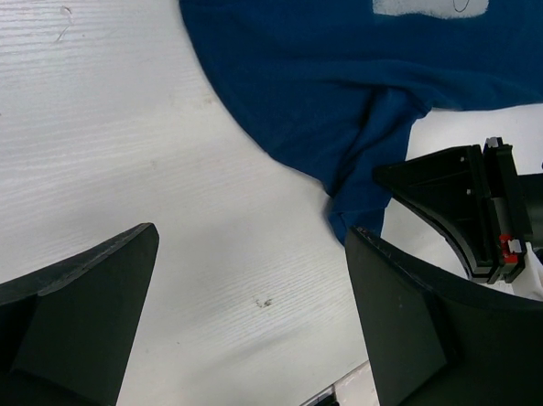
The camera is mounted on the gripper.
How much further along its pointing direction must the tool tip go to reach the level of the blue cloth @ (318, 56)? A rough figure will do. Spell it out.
nineteen centimetres

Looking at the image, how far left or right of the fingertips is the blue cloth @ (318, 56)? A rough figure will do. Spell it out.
right by five centimetres

